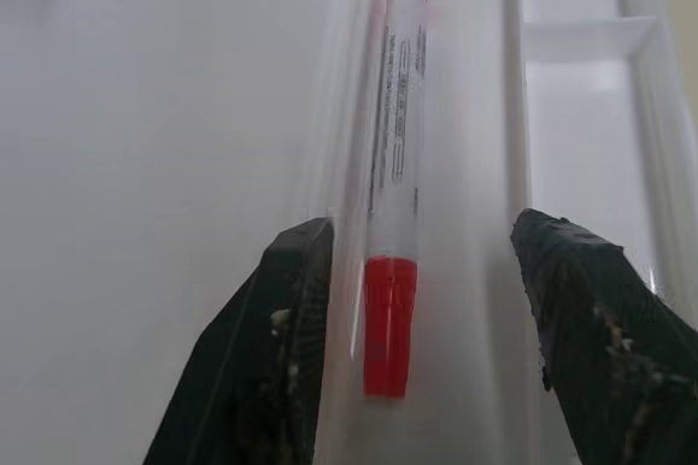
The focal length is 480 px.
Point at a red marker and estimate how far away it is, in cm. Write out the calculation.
Pixel: (396, 219)
Opposite edges: (370, 185), (418, 187)
Apparent size = √((418 - 370)² + (187 - 185)²) = 48 px
Real size ≈ 1.3 cm
Distance = focal length · real size / apparent size = 480 · 1.3 / 48 = 13.0 cm
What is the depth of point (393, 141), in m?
0.14
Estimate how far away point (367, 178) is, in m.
0.14
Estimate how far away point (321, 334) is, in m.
0.10
